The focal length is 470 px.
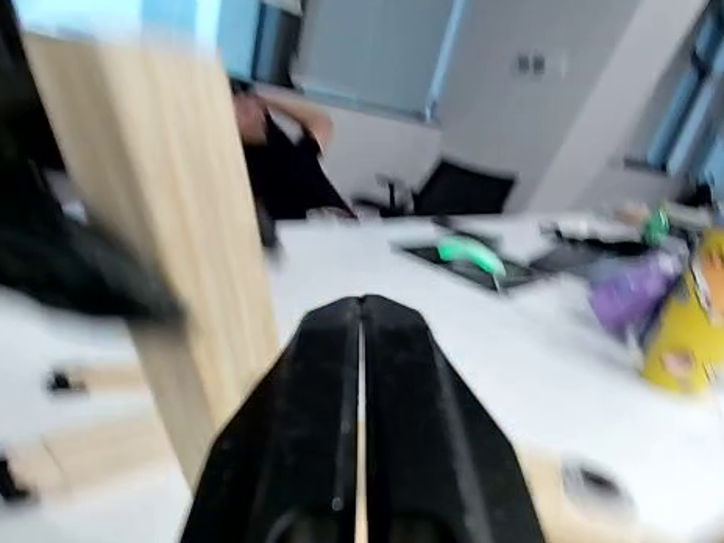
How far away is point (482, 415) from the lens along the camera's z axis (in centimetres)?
6.5

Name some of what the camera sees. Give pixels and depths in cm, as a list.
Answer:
- held leg (169,209): 11.1 cm

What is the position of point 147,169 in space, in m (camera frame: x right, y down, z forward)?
(-0.048, -0.023, 0.105)

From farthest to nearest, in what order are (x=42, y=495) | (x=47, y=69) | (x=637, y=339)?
(x=637, y=339), (x=42, y=495), (x=47, y=69)

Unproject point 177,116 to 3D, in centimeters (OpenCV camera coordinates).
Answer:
(-4.3, -3.6, 11.1)

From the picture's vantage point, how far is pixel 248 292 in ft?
0.453

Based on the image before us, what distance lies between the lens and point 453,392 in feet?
0.219

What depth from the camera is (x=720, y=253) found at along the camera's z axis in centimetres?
43.4

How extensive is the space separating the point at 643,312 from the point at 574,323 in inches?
2.80

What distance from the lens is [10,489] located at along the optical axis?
215 millimetres

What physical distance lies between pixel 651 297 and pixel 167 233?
567mm

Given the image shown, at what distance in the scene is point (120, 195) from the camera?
4.25 inches

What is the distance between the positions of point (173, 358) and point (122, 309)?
2.4 cm

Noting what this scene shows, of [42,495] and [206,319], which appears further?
[42,495]

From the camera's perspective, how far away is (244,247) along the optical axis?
135mm

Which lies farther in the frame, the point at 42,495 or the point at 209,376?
the point at 42,495

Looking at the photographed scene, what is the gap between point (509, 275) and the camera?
689 millimetres

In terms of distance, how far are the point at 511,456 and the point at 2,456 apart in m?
0.273
